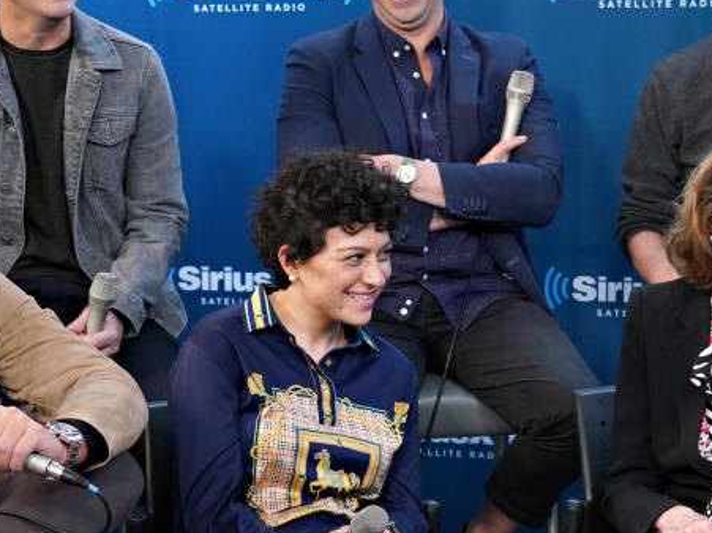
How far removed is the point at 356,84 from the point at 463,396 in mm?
809

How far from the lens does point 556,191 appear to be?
12.5ft

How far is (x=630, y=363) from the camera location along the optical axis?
3.02 meters

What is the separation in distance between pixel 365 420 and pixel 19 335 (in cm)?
63

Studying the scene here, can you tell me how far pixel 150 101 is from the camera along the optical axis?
3900 mm

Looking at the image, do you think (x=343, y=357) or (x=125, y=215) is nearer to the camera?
(x=343, y=357)

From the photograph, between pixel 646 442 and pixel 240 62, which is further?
pixel 240 62

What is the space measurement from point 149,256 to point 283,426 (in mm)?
1051

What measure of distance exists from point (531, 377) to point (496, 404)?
101 millimetres

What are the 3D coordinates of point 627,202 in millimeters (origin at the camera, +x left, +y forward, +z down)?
(-651, 3966, -153)

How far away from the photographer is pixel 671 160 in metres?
3.97

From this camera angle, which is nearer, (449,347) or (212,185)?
(449,347)

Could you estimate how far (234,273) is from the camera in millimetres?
4636

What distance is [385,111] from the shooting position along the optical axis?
3.88 m

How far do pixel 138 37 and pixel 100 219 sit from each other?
3.23ft

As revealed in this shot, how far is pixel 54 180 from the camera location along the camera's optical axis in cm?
382

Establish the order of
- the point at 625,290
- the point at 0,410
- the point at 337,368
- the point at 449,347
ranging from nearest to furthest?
the point at 0,410
the point at 337,368
the point at 449,347
the point at 625,290

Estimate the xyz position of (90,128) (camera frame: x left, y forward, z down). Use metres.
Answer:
(0.63, 3.81, -0.33)

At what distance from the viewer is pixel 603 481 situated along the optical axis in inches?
119

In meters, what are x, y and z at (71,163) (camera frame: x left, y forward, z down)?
(0.67, 3.78, -0.24)

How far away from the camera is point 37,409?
2768 mm

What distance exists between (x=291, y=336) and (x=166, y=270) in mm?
957

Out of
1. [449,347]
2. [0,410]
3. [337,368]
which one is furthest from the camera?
[449,347]
